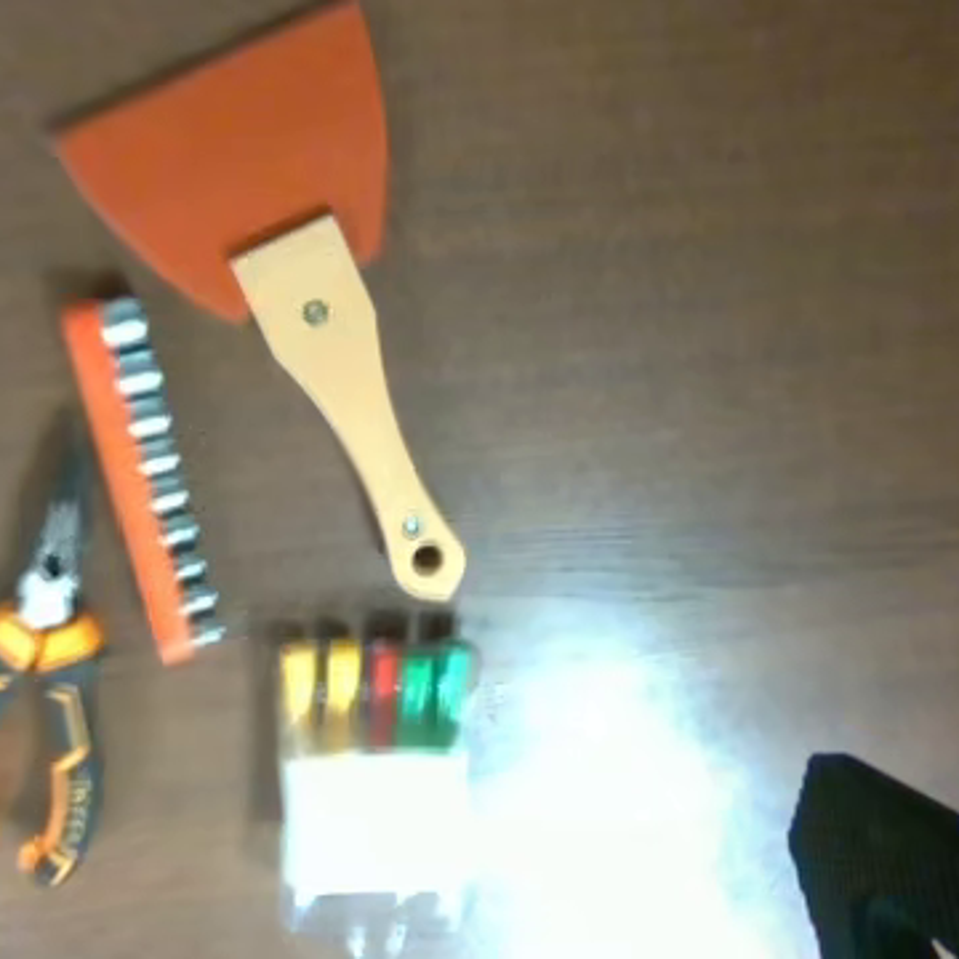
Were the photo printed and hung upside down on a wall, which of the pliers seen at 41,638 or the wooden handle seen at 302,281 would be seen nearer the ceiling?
the pliers

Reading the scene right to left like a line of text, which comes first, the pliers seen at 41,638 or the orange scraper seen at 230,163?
the orange scraper

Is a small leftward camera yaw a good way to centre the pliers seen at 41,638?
yes

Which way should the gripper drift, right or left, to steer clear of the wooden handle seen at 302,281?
right

